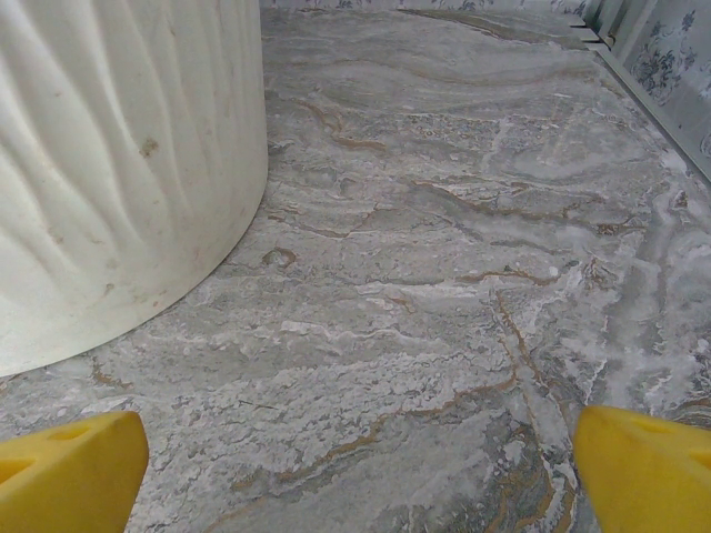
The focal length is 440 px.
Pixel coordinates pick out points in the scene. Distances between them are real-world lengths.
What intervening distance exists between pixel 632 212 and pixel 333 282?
16.0 cm

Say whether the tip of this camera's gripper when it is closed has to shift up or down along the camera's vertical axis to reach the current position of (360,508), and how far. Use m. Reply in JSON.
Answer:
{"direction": "down", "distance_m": 0.040}

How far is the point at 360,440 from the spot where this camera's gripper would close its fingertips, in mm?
59

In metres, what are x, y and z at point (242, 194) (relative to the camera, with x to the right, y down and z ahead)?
(-0.047, -0.030, 0.179)

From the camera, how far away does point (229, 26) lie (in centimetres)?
12.5

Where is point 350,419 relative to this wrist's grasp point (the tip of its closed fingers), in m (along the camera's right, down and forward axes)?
(-0.003, 0.018, 0.058)

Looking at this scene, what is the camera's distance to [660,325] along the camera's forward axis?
0.180m

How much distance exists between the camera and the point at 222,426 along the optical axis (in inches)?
5.82

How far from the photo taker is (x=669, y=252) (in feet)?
0.676

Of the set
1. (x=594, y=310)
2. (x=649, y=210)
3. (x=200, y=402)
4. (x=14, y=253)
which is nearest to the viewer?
(x=14, y=253)

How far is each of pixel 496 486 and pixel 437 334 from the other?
5.7 cm

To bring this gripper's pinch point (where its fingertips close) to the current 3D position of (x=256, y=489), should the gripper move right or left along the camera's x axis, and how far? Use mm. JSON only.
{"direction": "left", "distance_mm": 33}

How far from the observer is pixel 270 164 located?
23.2 cm

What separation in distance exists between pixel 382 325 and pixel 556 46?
0.290 metres

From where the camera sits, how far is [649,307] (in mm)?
186

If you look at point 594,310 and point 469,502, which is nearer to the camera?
point 469,502

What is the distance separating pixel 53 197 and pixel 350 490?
0.118m

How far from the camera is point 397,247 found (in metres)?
0.201

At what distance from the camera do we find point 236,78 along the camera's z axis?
0.458 ft

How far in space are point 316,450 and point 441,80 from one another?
250mm

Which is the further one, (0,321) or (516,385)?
(516,385)

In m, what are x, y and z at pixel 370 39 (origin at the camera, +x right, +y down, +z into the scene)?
(0.010, -0.172, 0.326)

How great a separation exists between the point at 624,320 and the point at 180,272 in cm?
18.0

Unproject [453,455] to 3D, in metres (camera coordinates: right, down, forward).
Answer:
(0.033, 0.064, 0.145)

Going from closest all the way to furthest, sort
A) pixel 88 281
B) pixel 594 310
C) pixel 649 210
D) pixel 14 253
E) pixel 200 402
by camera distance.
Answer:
pixel 14 253
pixel 88 281
pixel 200 402
pixel 594 310
pixel 649 210

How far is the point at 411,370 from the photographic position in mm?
163

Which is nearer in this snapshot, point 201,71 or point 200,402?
point 201,71
